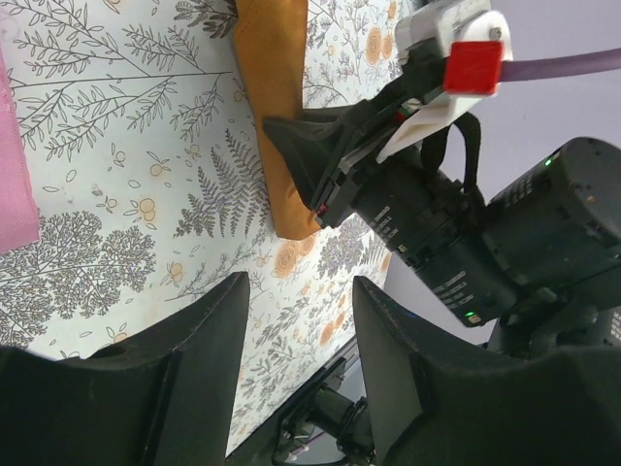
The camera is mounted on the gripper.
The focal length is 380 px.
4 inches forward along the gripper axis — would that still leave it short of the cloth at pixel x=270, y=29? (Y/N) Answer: Y
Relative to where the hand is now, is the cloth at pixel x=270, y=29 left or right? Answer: left
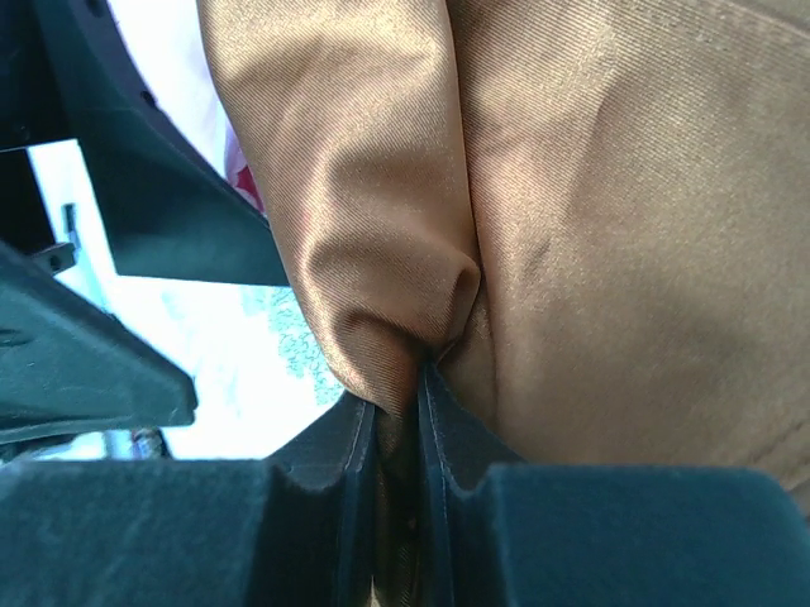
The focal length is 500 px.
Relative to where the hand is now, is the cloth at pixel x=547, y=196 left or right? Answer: right
